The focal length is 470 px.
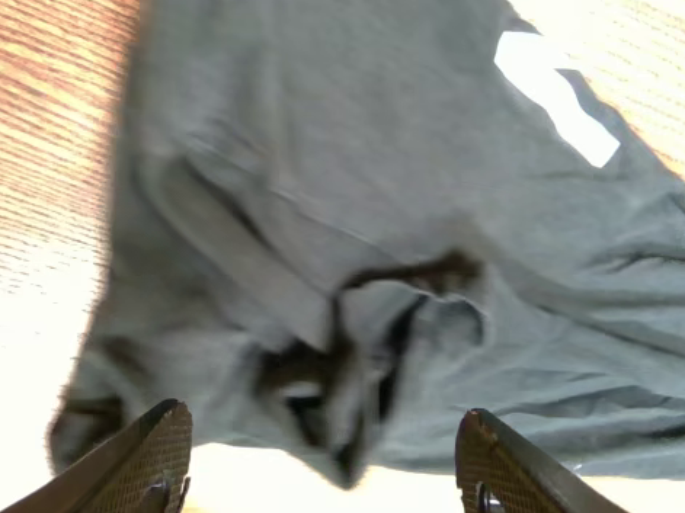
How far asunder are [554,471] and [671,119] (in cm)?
26.6

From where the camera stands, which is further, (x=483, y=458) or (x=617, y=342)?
(x=617, y=342)

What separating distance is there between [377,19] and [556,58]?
0.093 meters

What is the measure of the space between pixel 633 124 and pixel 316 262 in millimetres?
185

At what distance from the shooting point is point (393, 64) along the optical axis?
8.01 inches

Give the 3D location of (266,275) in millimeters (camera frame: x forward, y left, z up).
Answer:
(221, 36, -9)

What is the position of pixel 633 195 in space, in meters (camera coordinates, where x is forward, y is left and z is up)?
(0.270, -0.164, 0.034)

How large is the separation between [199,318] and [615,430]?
1.034 ft

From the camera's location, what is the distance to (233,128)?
19.3 centimetres

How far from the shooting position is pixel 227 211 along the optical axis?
206mm

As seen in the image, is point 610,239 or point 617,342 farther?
point 617,342

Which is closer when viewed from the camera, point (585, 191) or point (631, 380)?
point (585, 191)

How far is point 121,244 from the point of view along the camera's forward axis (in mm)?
196

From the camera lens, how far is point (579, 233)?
0.269 meters

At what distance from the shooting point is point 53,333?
0.661 feet

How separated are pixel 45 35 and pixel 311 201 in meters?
0.118

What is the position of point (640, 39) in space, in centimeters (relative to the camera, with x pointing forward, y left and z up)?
(23.6, -14.7, 10.7)

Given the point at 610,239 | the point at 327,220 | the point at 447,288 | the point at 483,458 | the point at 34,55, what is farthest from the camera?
the point at 610,239

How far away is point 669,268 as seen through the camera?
30.1cm

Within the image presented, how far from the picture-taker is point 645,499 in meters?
0.409

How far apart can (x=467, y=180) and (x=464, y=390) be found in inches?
5.04

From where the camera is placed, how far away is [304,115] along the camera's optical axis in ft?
0.656

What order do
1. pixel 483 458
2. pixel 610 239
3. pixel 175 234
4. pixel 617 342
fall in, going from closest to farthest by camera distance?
pixel 483 458 < pixel 175 234 < pixel 610 239 < pixel 617 342
